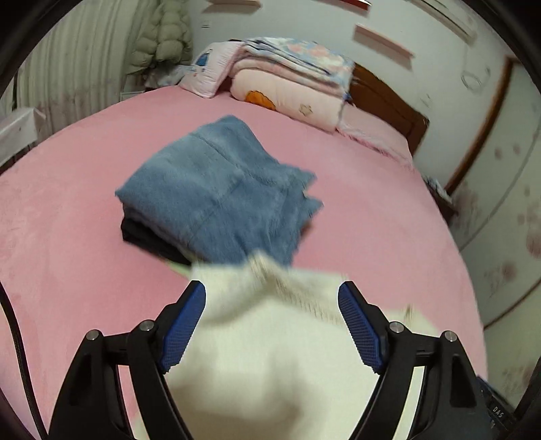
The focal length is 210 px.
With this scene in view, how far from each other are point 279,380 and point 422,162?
1.921m

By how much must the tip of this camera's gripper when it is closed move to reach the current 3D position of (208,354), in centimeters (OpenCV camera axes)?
(-6.1, 9.1, 4.5)

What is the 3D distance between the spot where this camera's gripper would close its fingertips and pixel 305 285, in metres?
0.125

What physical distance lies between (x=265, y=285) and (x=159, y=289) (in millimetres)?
135

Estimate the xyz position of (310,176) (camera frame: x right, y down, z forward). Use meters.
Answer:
(0.069, -0.089, 0.341)

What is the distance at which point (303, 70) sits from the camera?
791 mm

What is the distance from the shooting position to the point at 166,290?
0.230 m

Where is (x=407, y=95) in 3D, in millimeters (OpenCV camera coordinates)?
(1075, -1035, 1106)

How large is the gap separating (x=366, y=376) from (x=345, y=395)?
0.042 m

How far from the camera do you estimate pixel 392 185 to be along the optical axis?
752mm

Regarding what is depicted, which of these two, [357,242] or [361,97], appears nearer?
[357,242]

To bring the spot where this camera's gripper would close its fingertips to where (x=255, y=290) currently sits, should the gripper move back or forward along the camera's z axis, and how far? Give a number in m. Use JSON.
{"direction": "forward", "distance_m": 0.081}

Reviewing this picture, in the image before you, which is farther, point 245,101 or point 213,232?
point 245,101

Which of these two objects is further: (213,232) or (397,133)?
(397,133)

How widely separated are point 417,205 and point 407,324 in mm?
631

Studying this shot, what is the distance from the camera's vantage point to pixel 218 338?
0.618 feet

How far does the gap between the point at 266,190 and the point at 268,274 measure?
0.540ft

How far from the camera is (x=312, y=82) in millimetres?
827

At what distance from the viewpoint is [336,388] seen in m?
0.183

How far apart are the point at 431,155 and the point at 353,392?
1.915 metres

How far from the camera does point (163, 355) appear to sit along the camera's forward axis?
59 mm

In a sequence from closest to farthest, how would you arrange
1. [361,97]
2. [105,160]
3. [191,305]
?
[191,305]
[105,160]
[361,97]

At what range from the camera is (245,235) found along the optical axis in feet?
0.860

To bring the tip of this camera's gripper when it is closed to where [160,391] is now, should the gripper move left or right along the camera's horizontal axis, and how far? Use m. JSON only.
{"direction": "left", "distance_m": 0.031}

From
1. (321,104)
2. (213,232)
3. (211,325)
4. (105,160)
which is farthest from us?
(321,104)

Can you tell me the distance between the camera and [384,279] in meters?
0.358

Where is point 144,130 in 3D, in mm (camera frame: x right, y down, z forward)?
(-377, -296, 496)
